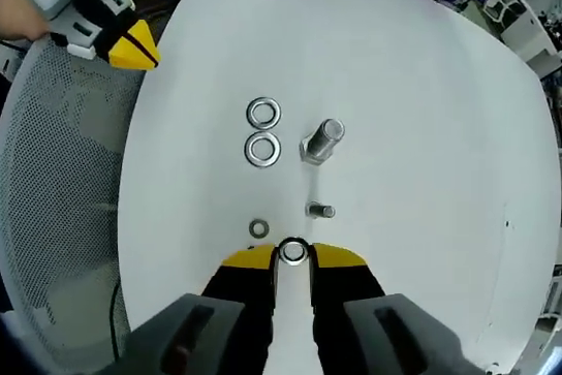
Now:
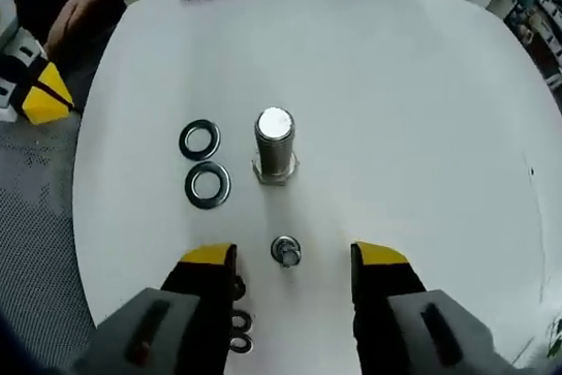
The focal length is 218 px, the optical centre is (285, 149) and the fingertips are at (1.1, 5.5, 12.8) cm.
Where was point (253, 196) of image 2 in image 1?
[295, 167]
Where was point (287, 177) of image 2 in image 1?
[323, 161]
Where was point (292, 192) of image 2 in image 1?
[321, 171]
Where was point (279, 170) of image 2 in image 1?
[319, 155]
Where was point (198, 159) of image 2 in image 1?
[259, 128]
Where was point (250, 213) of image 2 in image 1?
[289, 178]
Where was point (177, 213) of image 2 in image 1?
[233, 165]
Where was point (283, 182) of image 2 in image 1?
[318, 163]
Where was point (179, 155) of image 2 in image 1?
[244, 120]
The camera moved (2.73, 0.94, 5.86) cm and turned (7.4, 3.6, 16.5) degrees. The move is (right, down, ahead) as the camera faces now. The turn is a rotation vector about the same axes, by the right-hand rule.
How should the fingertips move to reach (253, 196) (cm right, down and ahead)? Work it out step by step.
In image 1: (295, 167)
Lens distortion: small
With the camera's turn undone = (295, 167) rotated by (-7.4, -3.6, -16.5) degrees = (290, 194)
Parallax in x = 290 - 253 = 37 px
Pixels from centre = 290 - 285 = 5 px
Depth = (focal length * move right - pixels from centre * move ahead) / parallax = (218 * 2.73 - 5 * 5.86) / 37 = (595.14 - 29.3) / 37 = 565.84 / 37 = 15.3 cm
Right of the camera = (x - centre x) * depth / focal length = (253 - 285) * 15.3 / 218 = -2.2 cm
Down from the camera = (y - centre y) * depth / focal length = (196 - 149) * 15.3 / 218 = 3.3 cm
Offset = (right, down, depth) - fingertips = (-2.2, 3.3, 15.3) - (1.1, 5.5, 12.8) = (-3.3, -2.2, 2.5) cm
Is that point where the fingertips would close? no
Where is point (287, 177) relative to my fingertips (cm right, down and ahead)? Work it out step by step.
In image 1: (323, 161)
Lens distortion: small
With the camera's turn undone = (323, 161) rotated by (-7.4, -3.6, -16.5) degrees = (315, 180)
Parallax in x = 315 - 287 = 28 px
Pixels from centre = 315 - 285 = 30 px
Depth = (focal length * move right - pixels from centre * move ahead) / parallax = (218 * 2.73 - 30 * 5.86) / 28 = (595.14 - 175.8) / 28 = 419.34 / 28 = 15.0 cm
Right of the camera = (x - centre x) * depth / focal length = (287 - 285) * 15.0 / 218 = 0.1 cm
Down from the camera = (y - centre y) * depth / focal length = (177 - 149) * 15.0 / 218 = 1.9 cm
Offset = (right, down, depth) - fingertips = (0.1, 1.9, 15.0) - (1.1, 5.5, 12.8) = (-1.0, -3.6, 2.2) cm
Is that point where the fingertips would close? no
